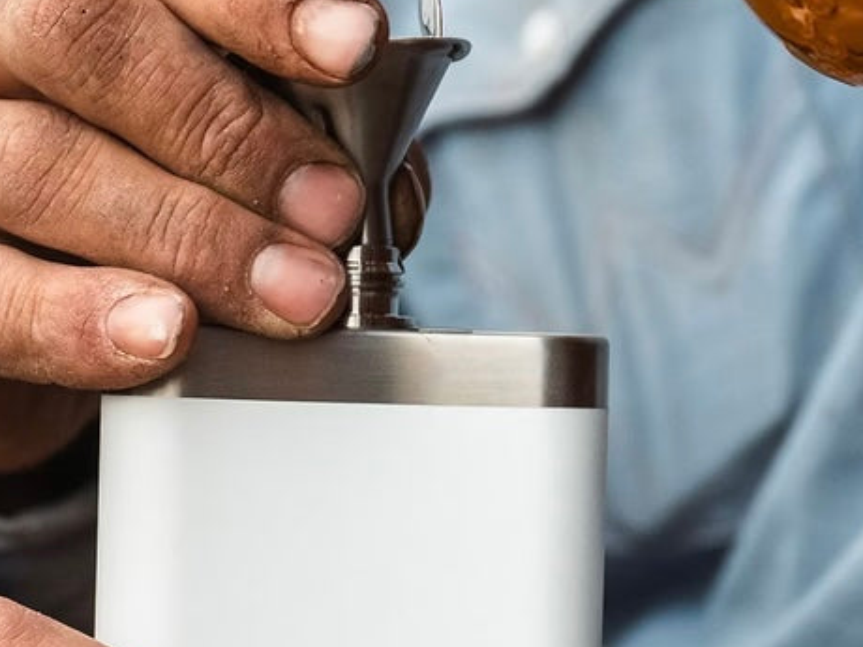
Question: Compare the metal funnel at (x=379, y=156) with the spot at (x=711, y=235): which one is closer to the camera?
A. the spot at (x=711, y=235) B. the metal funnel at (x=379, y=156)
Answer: B

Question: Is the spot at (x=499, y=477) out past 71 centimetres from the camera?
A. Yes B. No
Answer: B

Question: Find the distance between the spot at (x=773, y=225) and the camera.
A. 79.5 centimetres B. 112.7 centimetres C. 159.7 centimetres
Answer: A

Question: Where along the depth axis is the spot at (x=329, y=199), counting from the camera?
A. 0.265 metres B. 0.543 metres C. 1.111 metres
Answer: B

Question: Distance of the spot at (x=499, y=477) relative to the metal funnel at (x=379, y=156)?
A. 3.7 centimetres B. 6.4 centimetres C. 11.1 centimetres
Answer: B

